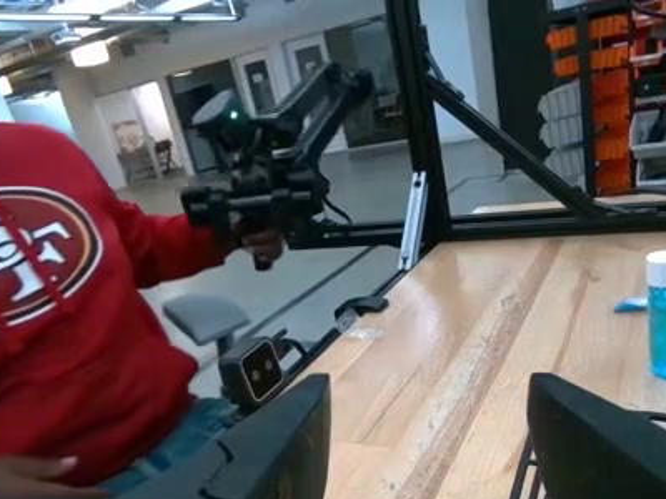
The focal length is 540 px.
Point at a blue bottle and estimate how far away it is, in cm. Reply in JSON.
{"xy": [661, 260], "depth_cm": 36.6}
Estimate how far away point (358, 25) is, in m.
4.607
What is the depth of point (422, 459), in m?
0.360
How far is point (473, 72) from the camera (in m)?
4.682
